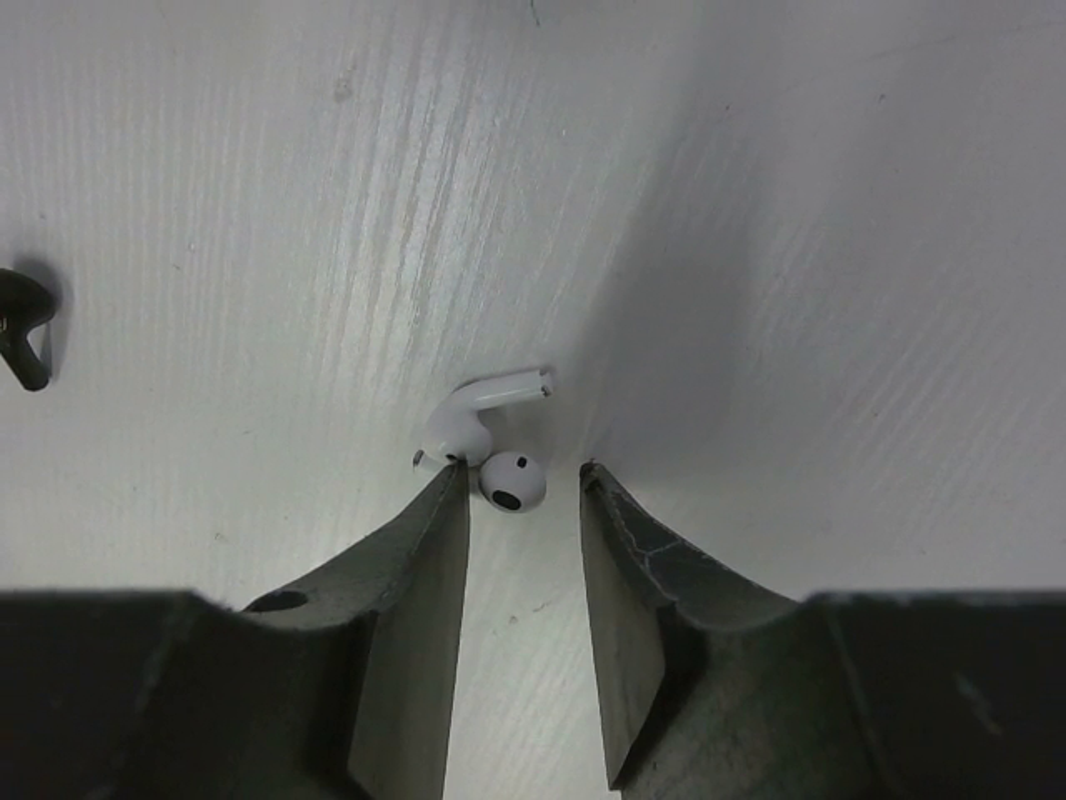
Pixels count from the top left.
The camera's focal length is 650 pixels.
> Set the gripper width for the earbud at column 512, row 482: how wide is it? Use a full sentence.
The real-world width of the earbud at column 512, row 482 is close to 1.5 cm.
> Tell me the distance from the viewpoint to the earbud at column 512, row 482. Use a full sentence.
The earbud at column 512, row 482 has a depth from the camera of 14.6 cm.
